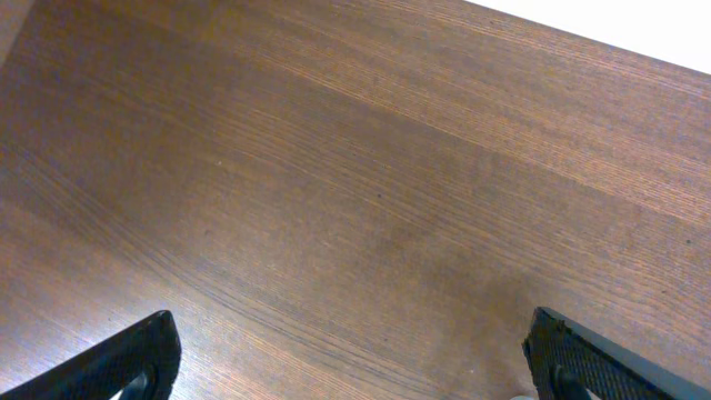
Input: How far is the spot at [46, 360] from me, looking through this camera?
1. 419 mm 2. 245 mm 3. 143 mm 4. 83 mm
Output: 1
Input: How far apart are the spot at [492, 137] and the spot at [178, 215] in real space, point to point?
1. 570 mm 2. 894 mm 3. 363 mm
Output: 3
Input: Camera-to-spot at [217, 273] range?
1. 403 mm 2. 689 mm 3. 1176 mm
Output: 1
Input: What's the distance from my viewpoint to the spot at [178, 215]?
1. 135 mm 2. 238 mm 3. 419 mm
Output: 3
